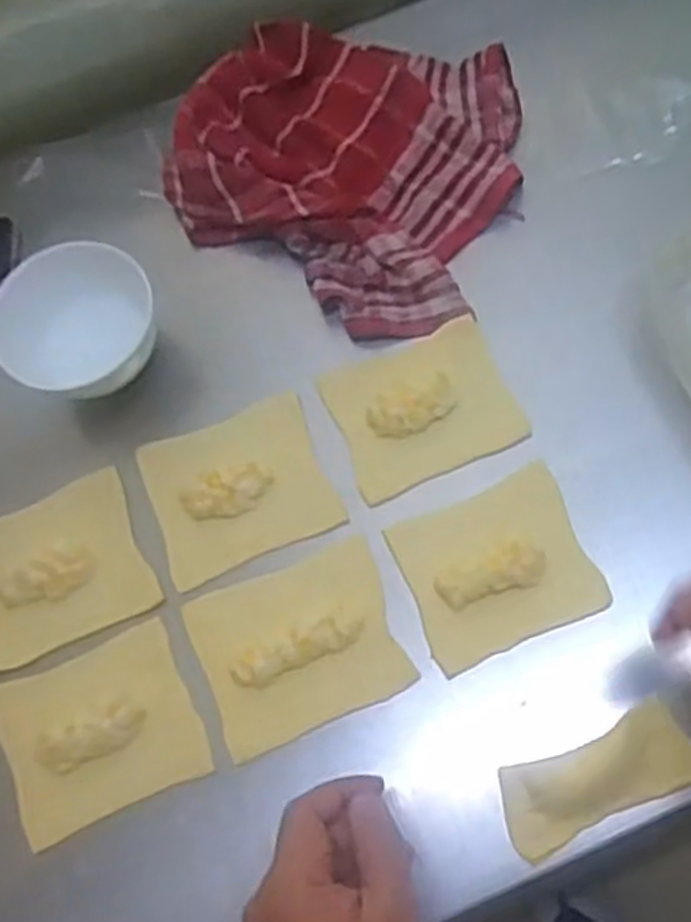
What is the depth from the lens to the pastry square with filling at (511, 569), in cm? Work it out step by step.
Edge pixels: (430, 651), (603, 573)
Actual size parallel to the image plane ~ 11.2 cm
Size in the image = sqrt((603 - 430)**2 + (651 - 573)**2) = 190 px
Focal length ~ 890 px
Distance from the camera = focal length * actual size / size in the image = 890 * 11.2 / 190 = 52.5 cm
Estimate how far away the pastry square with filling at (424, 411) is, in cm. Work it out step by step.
Edge pixels: (346, 444), (501, 375)
Actual size parallel to the image plane ~ 10.7 cm
Size in the image = sqrt((501 - 346)**2 + (444 - 375)**2) = 170 px
Distance from the camera = focal length * actual size / size in the image = 890 * 10.7 / 170 = 56.0 cm
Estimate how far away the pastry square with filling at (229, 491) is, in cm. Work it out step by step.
Edge pixels: (170, 576), (342, 502)
Actual size parallel to the image plane ~ 11.6 cm
Size in the image = sqrt((342 - 170)**2 + (576 - 502)**2) = 187 px
Distance from the camera = focal length * actual size / size in the image = 890 * 11.6 / 187 = 55.2 cm
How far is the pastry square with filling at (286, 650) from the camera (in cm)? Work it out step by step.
Edge pixels: (205, 677), (386, 607)
Actual size parallel to the image plane ~ 11.2 cm
Size in the image = sqrt((386 - 205)**2 + (677 - 607)**2) = 194 px
Distance from the camera = focal length * actual size / size in the image = 890 * 11.2 / 194 = 51.4 cm
